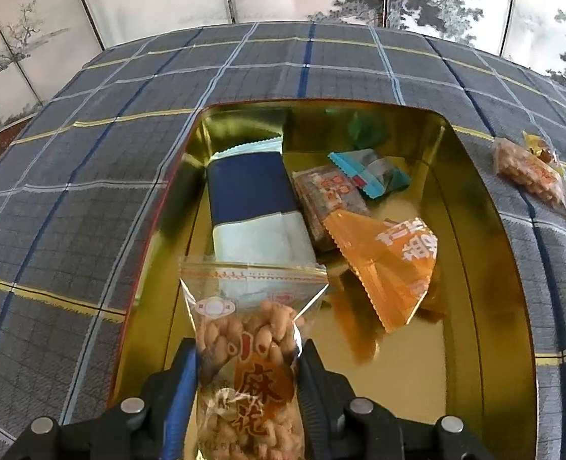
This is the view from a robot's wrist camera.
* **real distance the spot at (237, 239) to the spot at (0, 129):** 195.8 cm.
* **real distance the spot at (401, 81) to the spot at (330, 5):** 74.2 cm.
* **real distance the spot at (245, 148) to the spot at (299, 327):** 15.7 cm.
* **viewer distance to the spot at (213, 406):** 9.8 cm.
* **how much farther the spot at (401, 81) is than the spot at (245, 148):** 10.8 cm.
